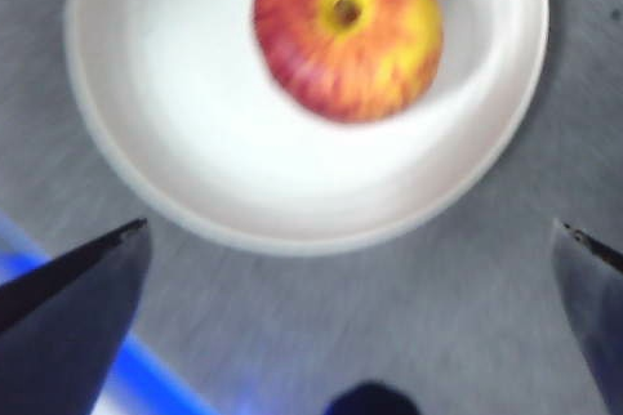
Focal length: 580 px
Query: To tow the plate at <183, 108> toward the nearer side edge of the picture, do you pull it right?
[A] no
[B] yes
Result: [A]
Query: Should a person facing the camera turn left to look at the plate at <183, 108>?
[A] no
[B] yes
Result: [A]
